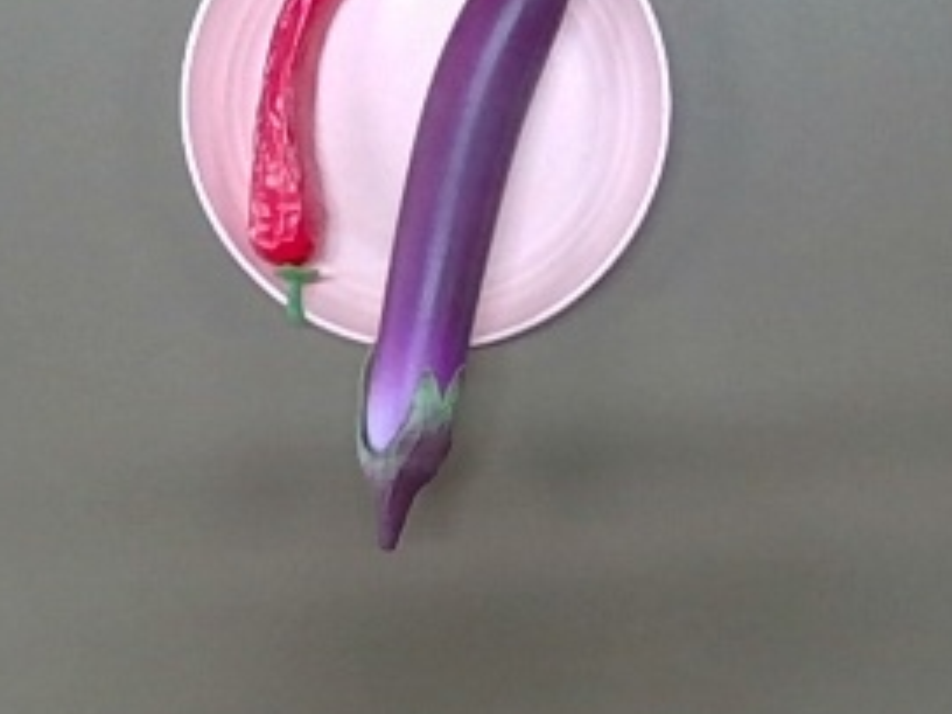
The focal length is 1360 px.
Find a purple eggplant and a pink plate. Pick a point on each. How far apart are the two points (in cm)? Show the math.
Purple eggplant: pixel (491, 61), depth ≈ 52.3 cm
Pink plate: pixel (593, 141), depth ≈ 55.4 cm
Gap across the image ≈ 5.0 cm
Depth gap = 55.4 − 52.3 = 3.1 cm
Total distance = √(gap across the image² + depth gap²) = √(5.0² + 3.1²) = 5.9 cm
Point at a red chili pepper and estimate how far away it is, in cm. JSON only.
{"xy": [281, 187], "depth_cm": 54.7}
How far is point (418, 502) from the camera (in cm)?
58.8
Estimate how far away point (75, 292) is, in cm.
58.4
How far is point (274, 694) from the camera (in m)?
0.603
